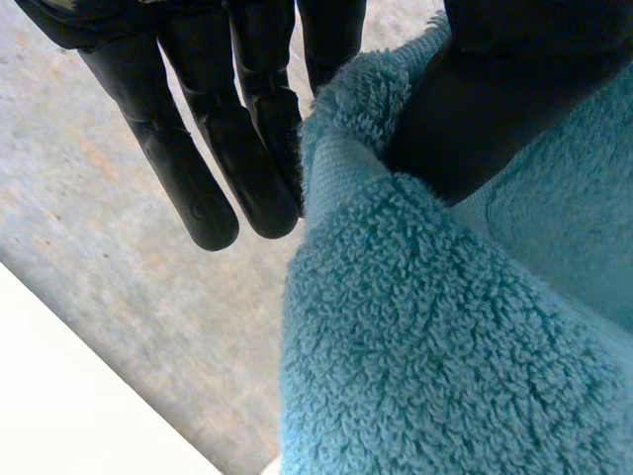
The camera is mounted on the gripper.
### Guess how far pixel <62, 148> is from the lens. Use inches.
24.1 inches.

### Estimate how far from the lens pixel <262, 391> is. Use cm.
69.8 centimetres.

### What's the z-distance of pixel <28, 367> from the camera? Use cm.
54.0 centimetres.

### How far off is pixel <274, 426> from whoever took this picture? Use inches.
28.0 inches.

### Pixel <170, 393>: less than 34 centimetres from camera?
No.

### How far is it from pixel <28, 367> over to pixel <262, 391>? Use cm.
35.8 centimetres.

